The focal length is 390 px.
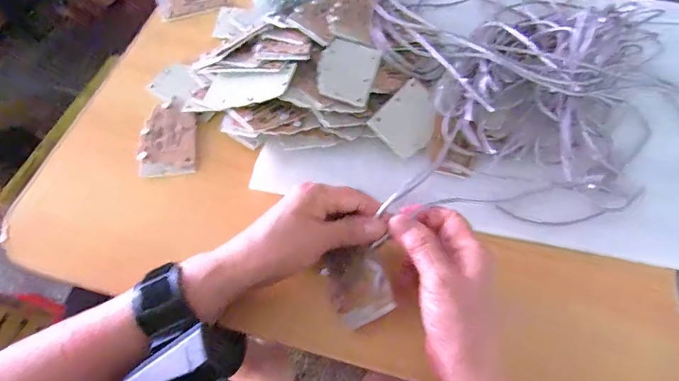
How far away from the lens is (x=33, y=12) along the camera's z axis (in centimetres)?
96.3

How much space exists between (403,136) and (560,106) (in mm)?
168

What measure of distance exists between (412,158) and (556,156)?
0.143m

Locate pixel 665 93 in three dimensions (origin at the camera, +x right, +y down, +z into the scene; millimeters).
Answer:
(368, -110, 446)

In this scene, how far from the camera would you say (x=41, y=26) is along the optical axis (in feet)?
3.276

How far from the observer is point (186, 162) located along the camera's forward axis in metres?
0.383

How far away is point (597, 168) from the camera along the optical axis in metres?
0.385

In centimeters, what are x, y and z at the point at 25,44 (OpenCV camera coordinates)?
(-77.9, -36.2, 98.0)

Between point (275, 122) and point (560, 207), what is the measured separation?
284 mm

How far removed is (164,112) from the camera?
0.411m

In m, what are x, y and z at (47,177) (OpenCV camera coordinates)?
(-0.276, -0.012, 0.372)

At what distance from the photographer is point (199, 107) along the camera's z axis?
401 mm

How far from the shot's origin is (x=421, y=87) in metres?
0.408

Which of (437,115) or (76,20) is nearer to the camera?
(437,115)

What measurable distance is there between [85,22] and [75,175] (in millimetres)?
947

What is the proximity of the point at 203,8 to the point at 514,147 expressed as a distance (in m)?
0.399

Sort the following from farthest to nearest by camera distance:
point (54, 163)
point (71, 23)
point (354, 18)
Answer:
point (71, 23)
point (354, 18)
point (54, 163)

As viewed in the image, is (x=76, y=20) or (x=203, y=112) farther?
(x=76, y=20)

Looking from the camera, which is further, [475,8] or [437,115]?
[475,8]

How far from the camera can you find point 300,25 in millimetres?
413

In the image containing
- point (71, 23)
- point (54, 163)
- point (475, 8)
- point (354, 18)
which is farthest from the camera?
point (71, 23)

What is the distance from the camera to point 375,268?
30.2cm

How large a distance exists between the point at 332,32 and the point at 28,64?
102.5cm
